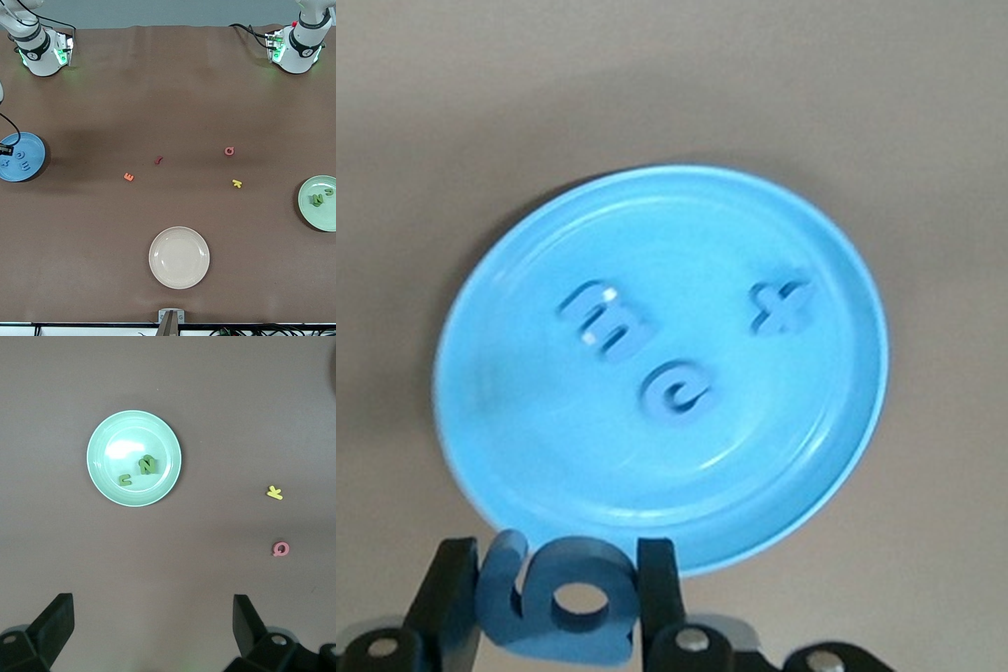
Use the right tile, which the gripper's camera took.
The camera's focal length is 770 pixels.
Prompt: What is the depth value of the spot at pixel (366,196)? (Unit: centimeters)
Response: 29.9

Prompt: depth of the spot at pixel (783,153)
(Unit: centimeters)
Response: 32.7

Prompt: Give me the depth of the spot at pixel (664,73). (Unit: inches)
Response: 12.0

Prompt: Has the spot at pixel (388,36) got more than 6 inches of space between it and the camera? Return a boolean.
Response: true

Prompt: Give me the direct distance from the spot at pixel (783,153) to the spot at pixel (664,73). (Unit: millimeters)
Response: 62

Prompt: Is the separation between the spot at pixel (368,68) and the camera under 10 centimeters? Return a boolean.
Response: false

